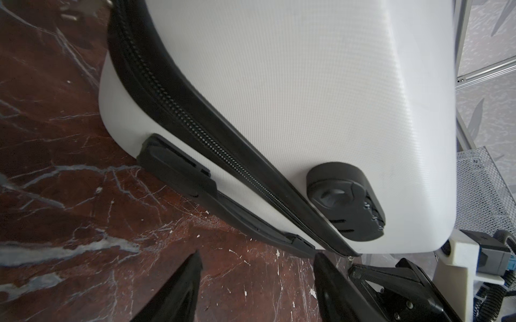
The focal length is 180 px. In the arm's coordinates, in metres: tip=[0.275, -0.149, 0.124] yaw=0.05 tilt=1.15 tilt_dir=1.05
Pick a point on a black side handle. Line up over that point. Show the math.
Black side handle: pixel (179, 167)
Going straight down, the gripper lands at: (154, 257)
Error right in the picture ≈ -0.036 m (measured in the arm's xy plane; from this camera angle, the point appears right of the landing spot)
Error up in the picture ≈ 0.048 m
Picture right, in the arm's axes = (cos(yaw), sin(yaw)) = (cos(0.05), sin(0.05)) = (0.999, 0.050)
Picture up, in the arm's axes = (-sin(yaw), cos(yaw)) = (-0.050, 0.999)
Move = error right * picture right + error up * picture up = -0.036 * (0.999, 0.050) + 0.048 * (-0.050, 0.999) = (-0.038, 0.046) m
Goal = tip + move = (0.275, -0.149) + (-0.038, 0.046) = (0.237, -0.103) m
Distance to move = sqrt((-0.038)^2 + 0.046^2) = 0.060 m
Lined up already (within 0.02 m)? 0.060 >= 0.02, so no
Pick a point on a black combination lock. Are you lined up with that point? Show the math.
Black combination lock: pixel (346, 200)
Going straight down, the gripper lands at: (154, 257)
Error right in the picture ≈ 0.019 m
Error up in the picture ≈ 0.027 m
Picture right, in the arm's axes = (cos(yaw), sin(yaw)) = (cos(0.05), sin(0.05)) = (0.999, 0.050)
Picture up, in the arm's axes = (-sin(yaw), cos(yaw)) = (-0.050, 0.999)
Move = error right * picture right + error up * picture up = 0.019 * (0.999, 0.050) + 0.027 * (-0.050, 0.999) = (0.018, 0.028) m
Goal = tip + move = (0.275, -0.149) + (0.018, 0.028) = (0.293, -0.121) m
Distance to move = sqrt(0.018^2 + 0.028^2) = 0.033 m
Lined up (within 0.02 m)? 0.033 >= 0.02, so no
